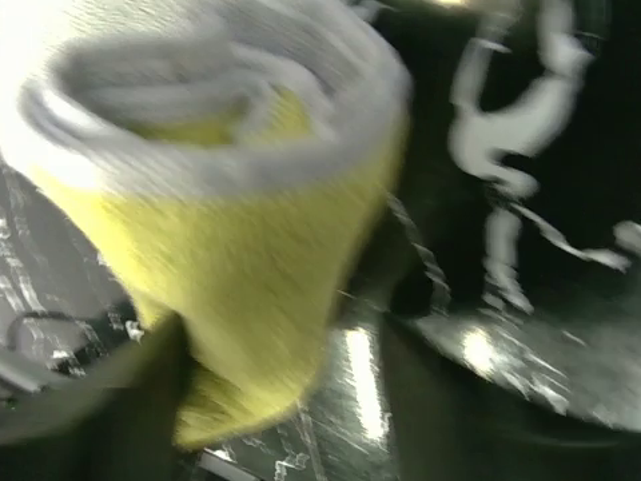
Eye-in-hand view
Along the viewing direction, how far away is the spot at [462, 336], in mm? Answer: ~142 millimetres
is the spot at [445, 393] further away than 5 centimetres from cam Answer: yep
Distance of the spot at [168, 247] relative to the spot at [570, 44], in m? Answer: ~0.084 metres
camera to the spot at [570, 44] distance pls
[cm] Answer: ~9.6 centimetres
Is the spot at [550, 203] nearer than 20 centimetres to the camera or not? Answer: yep
